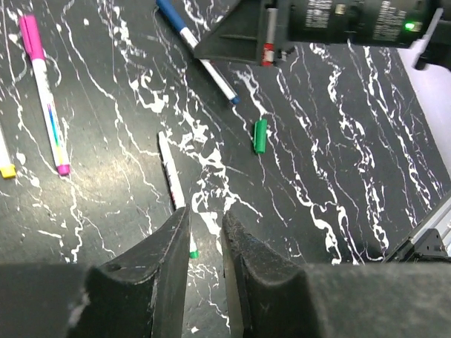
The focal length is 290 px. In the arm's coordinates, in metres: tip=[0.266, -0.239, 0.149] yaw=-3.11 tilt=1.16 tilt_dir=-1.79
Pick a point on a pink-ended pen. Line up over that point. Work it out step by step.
Pink-ended pen: at (28, 24)
Where the gripper would land: (132, 228)
Offset right in the image: about -0.104 m
Offset up in the image: about 0.167 m
Image right, in the arm's axes = (cos(yaw), sin(yaw)) = (cos(-3.11), sin(-3.11)) = (-1.000, -0.032)
Image up, in the arm's axes = (-sin(yaw), cos(yaw)) = (0.032, -1.000)
Move = offset right * image right + offset up * image up = -0.104 * (-1.000, -0.032) + 0.167 * (0.032, -1.000) = (0.109, -0.164) m
Target = tip + move = (0.266, -0.239) + (0.109, -0.164) = (0.375, -0.403) m
Length of the move = sqrt(0.109^2 + (-0.164)^2) = 0.197 m
Lined up before moving (within 0.02 m)? 0.197 >= 0.02, so no
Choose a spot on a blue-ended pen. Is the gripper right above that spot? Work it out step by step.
Blue-ended pen: at (185, 31)
Where the gripper would land: (132, 228)
Offset right in the image: about 0.040 m
Offset up in the image: about 0.215 m
Image right, in the arm's axes = (cos(yaw), sin(yaw)) = (cos(-3.11), sin(-3.11)) = (-1.000, -0.032)
Image up, in the arm's axes = (-sin(yaw), cos(yaw)) = (0.032, -1.000)
Move = offset right * image right + offset up * image up = 0.040 * (-1.000, -0.032) + 0.215 * (0.032, -1.000) = (-0.033, -0.216) m
Target = tip + move = (0.266, -0.239) + (-0.033, -0.216) = (0.233, -0.455) m
Length of the move = sqrt((-0.033)^2 + (-0.216)^2) = 0.219 m
Lined up (within 0.02 m)? 0.219 >= 0.02, so no
